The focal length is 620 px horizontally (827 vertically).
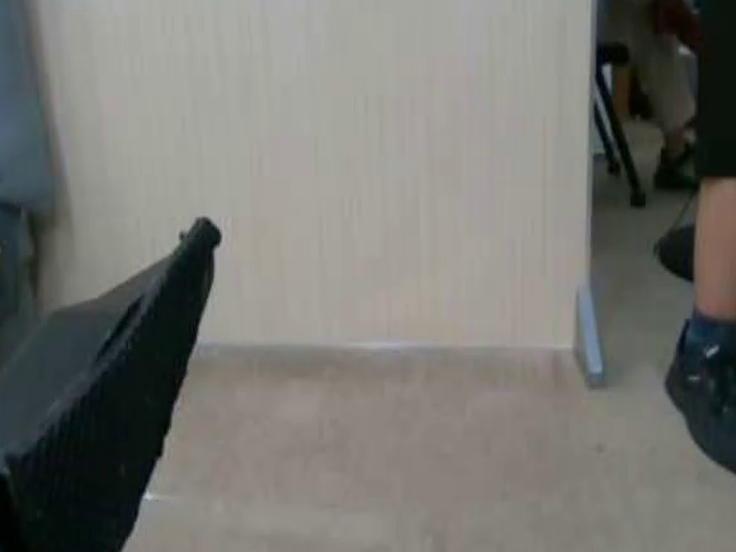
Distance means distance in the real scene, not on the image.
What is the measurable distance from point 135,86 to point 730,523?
1185mm

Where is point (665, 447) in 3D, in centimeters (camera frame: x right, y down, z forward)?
(48.0, 20.8, 95.4)

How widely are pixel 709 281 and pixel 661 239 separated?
0.882 m

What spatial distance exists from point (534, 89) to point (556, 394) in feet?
1.395

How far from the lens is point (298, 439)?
106.7 centimetres

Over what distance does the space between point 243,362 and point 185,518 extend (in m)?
0.400

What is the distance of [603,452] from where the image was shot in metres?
0.962

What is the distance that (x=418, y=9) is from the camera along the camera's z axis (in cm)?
113.6

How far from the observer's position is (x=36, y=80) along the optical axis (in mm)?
1298

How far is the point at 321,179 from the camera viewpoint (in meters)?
1.245

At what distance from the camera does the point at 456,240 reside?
4.015 ft

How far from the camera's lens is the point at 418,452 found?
1007 mm

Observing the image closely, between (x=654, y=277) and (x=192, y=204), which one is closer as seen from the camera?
(x=192, y=204)

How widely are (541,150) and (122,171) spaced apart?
840 mm

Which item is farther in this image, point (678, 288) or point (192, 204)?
point (678, 288)

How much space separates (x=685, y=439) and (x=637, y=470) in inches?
4.88

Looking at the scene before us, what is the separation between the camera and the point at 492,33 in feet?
3.678

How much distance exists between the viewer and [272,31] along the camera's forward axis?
3.922 ft

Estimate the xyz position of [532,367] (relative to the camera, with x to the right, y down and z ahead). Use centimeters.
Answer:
(32.5, 13.5, 119.4)

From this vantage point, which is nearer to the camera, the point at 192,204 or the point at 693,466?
the point at 693,466

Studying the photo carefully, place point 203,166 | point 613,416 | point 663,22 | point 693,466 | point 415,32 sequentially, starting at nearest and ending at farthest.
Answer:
point 693,466 → point 613,416 → point 415,32 → point 203,166 → point 663,22

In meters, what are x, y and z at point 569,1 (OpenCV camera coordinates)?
(0.364, -0.371, 1.084)

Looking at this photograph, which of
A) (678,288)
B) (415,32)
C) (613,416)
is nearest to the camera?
(613,416)
